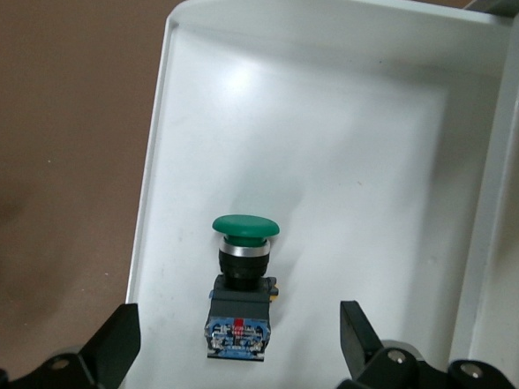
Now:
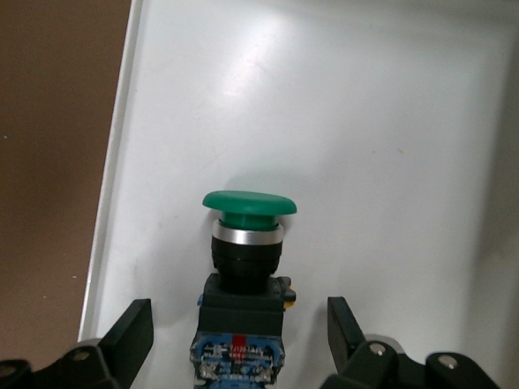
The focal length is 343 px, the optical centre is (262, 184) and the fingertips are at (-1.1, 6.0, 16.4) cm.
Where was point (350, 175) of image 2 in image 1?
[322, 200]
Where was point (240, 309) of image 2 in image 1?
[239, 300]
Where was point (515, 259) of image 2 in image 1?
[443, 263]
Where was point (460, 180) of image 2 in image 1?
[404, 205]
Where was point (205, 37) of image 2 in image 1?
[212, 98]
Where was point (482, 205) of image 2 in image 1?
[420, 223]
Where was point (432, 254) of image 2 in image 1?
[383, 258]
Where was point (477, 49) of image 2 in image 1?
[417, 105]
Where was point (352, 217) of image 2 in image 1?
[323, 231]
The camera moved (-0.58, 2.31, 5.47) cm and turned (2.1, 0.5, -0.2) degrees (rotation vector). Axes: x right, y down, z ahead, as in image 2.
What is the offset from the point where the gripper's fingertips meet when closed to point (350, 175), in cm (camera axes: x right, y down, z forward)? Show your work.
Same point in image 1: (322, 200)
Lens distortion: small
Without the rotation = (322, 200) rotated by (-2.1, -0.5, 0.2) degrees = (319, 213)
Parallax in y = 213 − 175 = 38 px
Pixels from centre = 213 − 184 = 29 px
Depth = (focal length × move down − pixels from centre × move ahead) ÷ parallax = (343 × 2.31 − 29 × 5.47) ÷ 38 = (792.33 − 158.63) ÷ 38 = 633.7 ÷ 38 = 16.7 cm
Right of the camera = (x − centre x) × depth ÷ focal length = (350 − 262) × 16.7 ÷ 343 = 4.3 cm
Down from the camera = (y − centre y) × depth ÷ focal length = (175 − 184) × 16.7 ÷ 343 = -0.4 cm
From the fingertips = (right, down, depth) − fingertips = (4.3, -0.4, 16.7) − (-1.1, 6.0, 16.4) = (5.4, -6.4, 0.3) cm
Would the fingertips close on that exact spot? no
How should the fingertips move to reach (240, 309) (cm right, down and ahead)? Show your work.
Same point in image 1: (239, 300)
Lens distortion: small
Without the rotation = (239, 300) rotated by (-2.1, -0.5, 0.2) degrees = (235, 314)
Parallax in x = 235 − 240 = -5 px, too small to triangulate
Depth ≈ 12.9 cm
Right of the camera = (x − centre x) × depth ÷ focal length = (240 − 262) × 12.9 ÷ 343 = -0.8 cm
Down from the camera = (y − centre y) × depth ÷ focal length = (309 − 184) × 12.9 ÷ 343 = 4.7 cm
From the fingertips = (right, down, depth) − fingertips = (-0.8, 4.7, 12.9) − (-1.1, 6.0, 16.4) = (0.3, -1.3, -3.5) cm
Would the fingertips close on that exact spot? maybe
